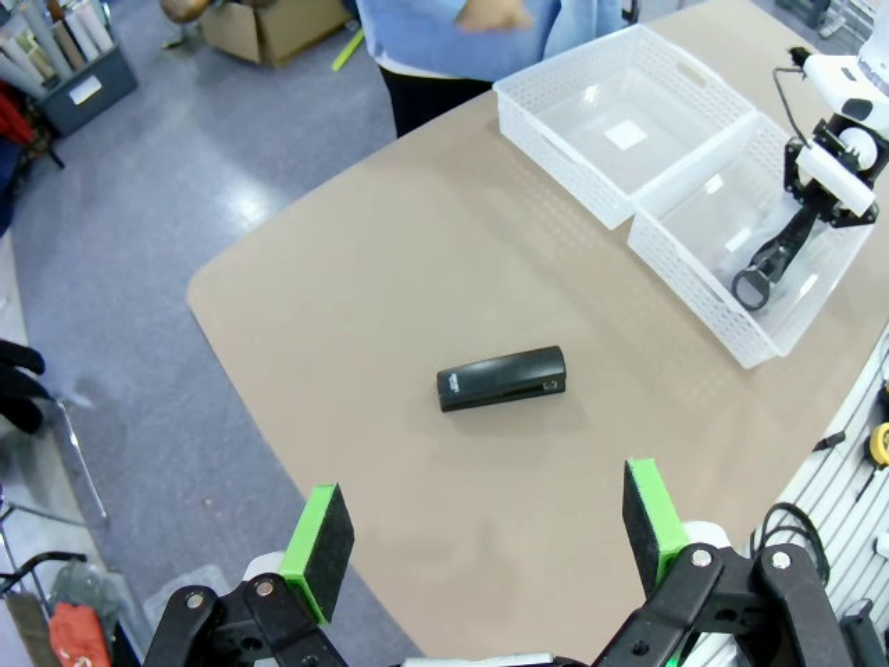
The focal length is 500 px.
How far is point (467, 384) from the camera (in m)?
0.438
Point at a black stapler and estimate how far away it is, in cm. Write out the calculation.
Location: (529, 374)
Edge pixels: (437, 389), (565, 368)
Span in pixels = √((565 − 437)² + (389 − 368)²) = 130 px
Real span ≈ 11.3 cm
Distance = focal length × real span ÷ span in pixels = 500 × 11.3 ÷ 130 = 43.5 cm
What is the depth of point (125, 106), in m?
2.043
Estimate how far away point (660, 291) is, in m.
0.512
